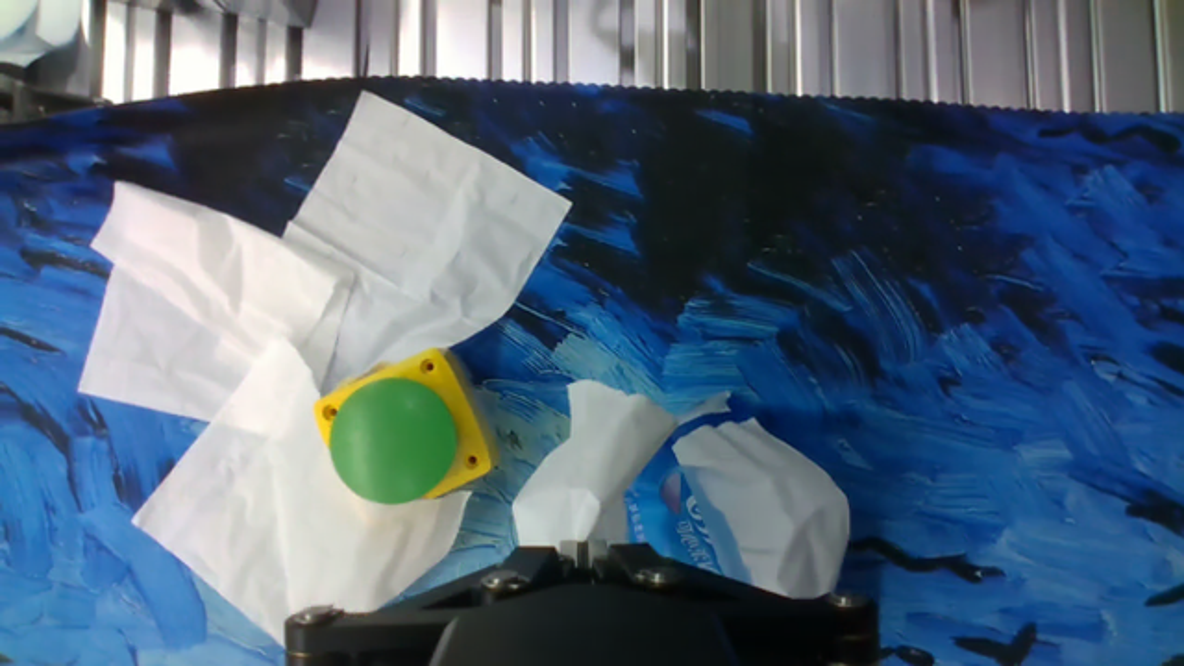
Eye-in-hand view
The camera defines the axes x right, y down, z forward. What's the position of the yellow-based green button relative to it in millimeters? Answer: (-96, 54, 391)
